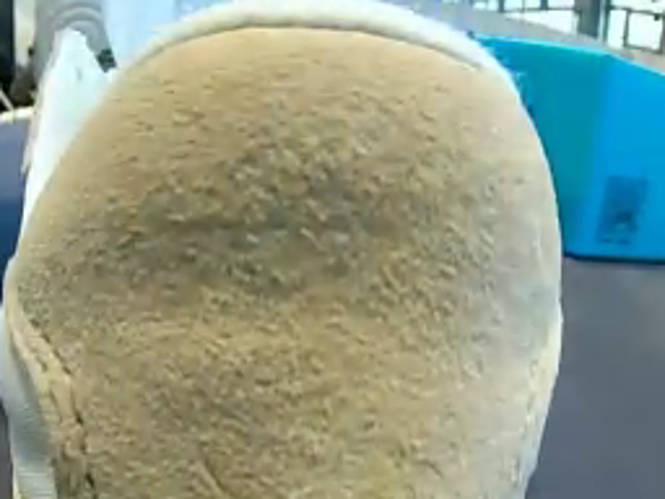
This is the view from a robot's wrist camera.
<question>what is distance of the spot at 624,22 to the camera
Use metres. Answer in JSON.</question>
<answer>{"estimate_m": 5.603}</answer>
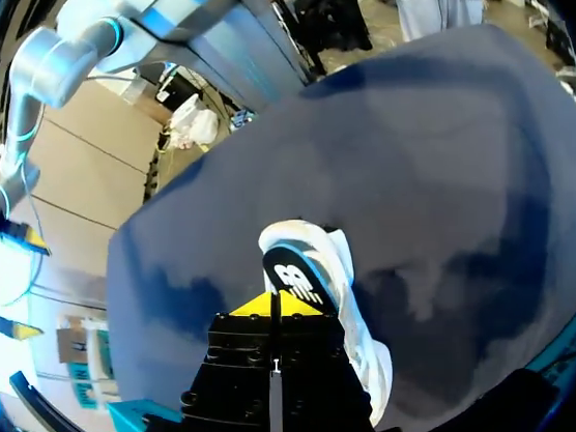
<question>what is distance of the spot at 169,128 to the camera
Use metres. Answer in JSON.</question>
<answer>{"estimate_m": 2.500}</answer>
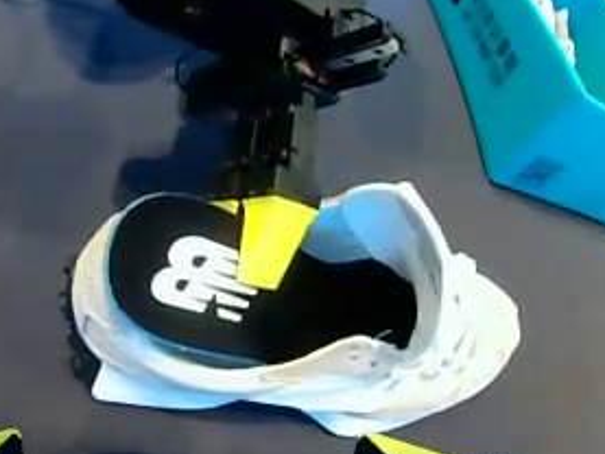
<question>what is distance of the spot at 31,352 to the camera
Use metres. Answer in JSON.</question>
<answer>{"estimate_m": 0.233}</answer>
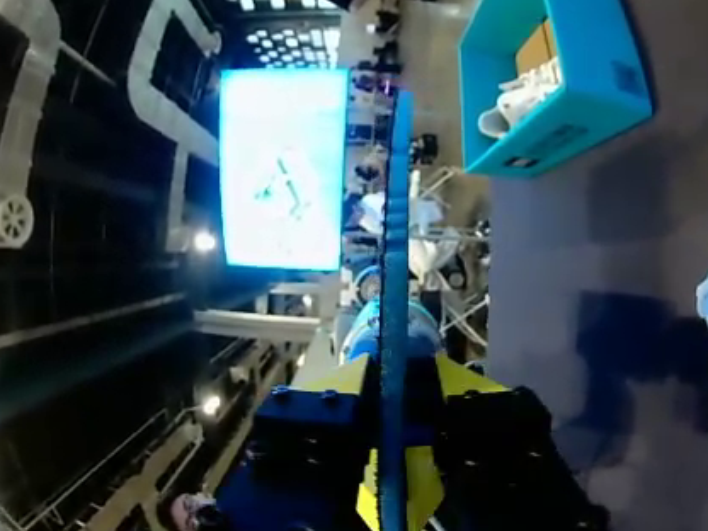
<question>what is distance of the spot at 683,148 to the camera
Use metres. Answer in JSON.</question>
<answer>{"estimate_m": 0.247}</answer>
